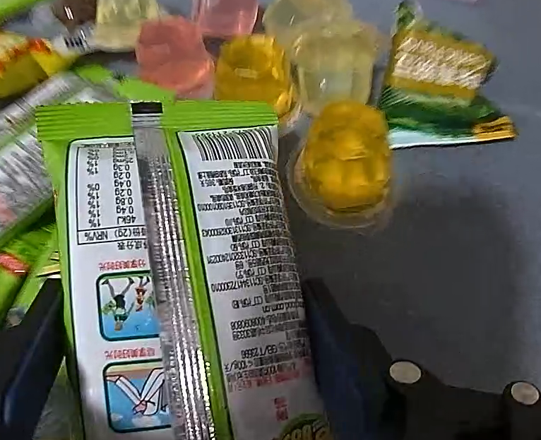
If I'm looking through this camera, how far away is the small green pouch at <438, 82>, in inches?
Roughly 7 in from the viewpoint.
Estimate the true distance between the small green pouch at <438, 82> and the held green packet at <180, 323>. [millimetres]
Straight line: 140 mm.
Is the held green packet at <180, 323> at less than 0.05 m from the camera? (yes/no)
No
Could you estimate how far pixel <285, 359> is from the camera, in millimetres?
It's 100 mm away.
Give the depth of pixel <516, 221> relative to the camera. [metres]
Somewhere near 0.16 m.
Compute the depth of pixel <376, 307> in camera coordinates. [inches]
Maybe 6 in.
